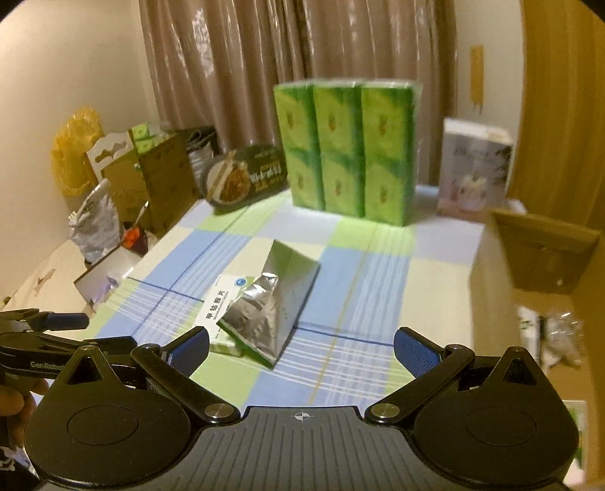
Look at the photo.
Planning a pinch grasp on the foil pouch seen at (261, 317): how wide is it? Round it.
That'd be about 0.07 metres.
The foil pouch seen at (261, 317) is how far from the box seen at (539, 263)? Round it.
The distance is about 0.40 metres.
